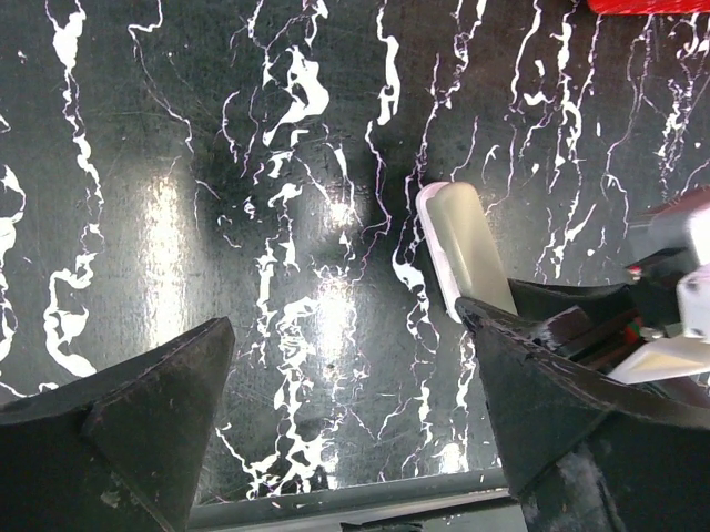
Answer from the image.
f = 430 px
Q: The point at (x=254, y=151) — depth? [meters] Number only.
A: 0.260
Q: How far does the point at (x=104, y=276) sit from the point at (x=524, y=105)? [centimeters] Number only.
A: 29.5
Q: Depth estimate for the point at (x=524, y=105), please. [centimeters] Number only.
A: 30.0
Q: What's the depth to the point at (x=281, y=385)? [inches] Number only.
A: 11.9
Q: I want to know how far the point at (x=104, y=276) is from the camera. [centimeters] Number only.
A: 25.4
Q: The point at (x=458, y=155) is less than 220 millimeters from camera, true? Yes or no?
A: no
